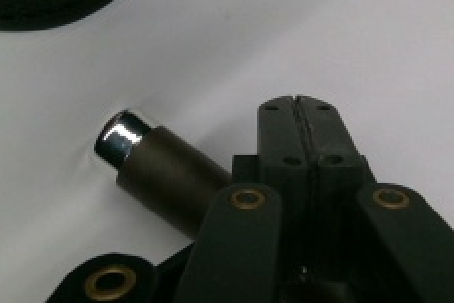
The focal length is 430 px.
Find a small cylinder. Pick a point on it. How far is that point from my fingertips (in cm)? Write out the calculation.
Where the fingertips would meet: pixel (303, 141), depth ~ 11.2 cm
Small cylinder: pixel (162, 174), depth ~ 10.4 cm
Forward = object depth - fingertip depth = 10.4 - 11.2 = -0.8 cm
Right of the fingertips ~ -3.5 cm
Down from the fingertips ~ 0.8 cm
Distance = sqrt(forward**2 + right**2 + down**2) = sqrt((-0.8)**2 + (-3.5)**2 + 0.8**2) = 3.7 cm
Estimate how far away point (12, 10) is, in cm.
12.4
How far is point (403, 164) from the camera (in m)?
0.127
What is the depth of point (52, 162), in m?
0.119
